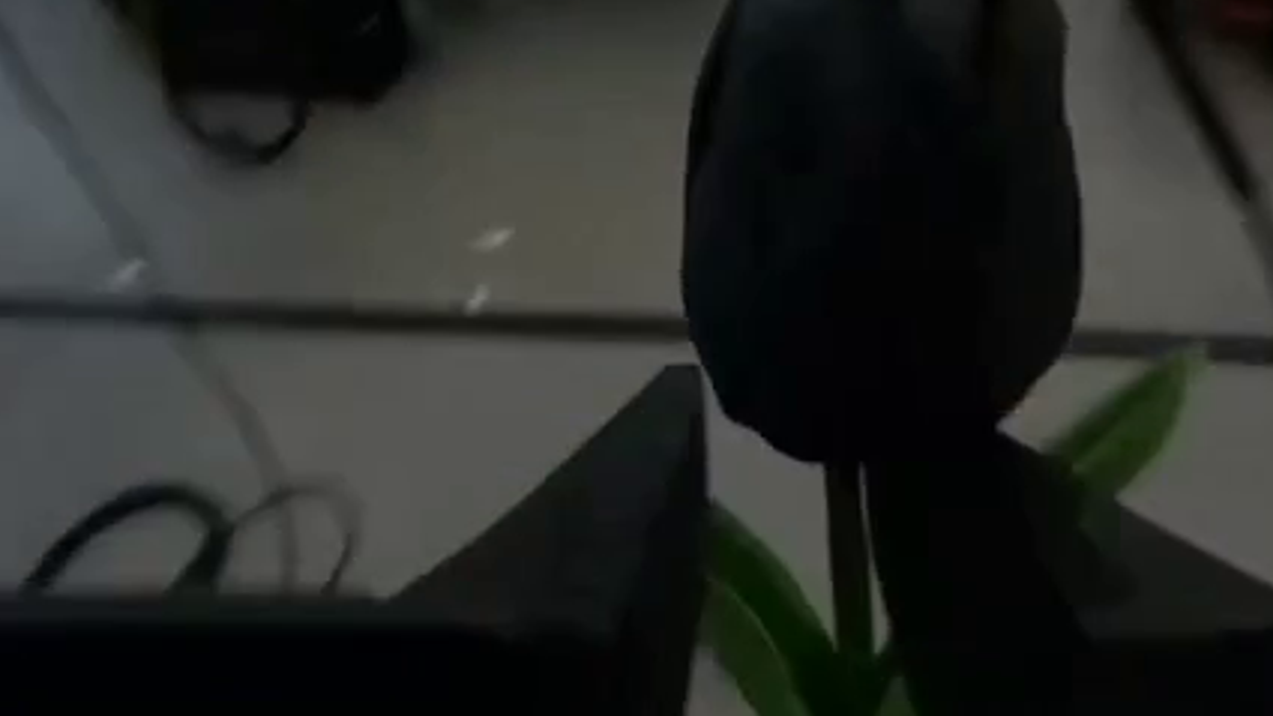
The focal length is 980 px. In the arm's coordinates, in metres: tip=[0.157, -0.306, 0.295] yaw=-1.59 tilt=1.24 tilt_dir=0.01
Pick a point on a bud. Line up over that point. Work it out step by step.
Bud: at (888, 208)
Going straight down, the gripper lands at: (791, 405)
Error right in the image ≈ 0.008 m
Error up in the image ≈ -0.008 m (measured in the arm's xy plane; from this camera angle, the point appears above the landing spot)
Image right, in the arm's axes = (cos(yaw), sin(yaw)) = (cos(-1.59), sin(-1.59)) = (-0.019, -1.000)
Image up, in the arm's axes = (-sin(yaw), cos(yaw)) = (1.000, -0.019)
Move = error right * image right + error up * image up = 0.008 * (-0.019, -1.000) + (-0.008) * (1.000, -0.019) = (-0.008, -0.008) m
New position = tip + move = (0.157, -0.306) + (-0.008, -0.008) = (0.149, -0.314) m
Distance to move = sqrt((-0.008)^2 + (-0.008)^2) = 0.011 m
Lined up before the move (within 0.02 m)? 0.011 < 0.02, so yes
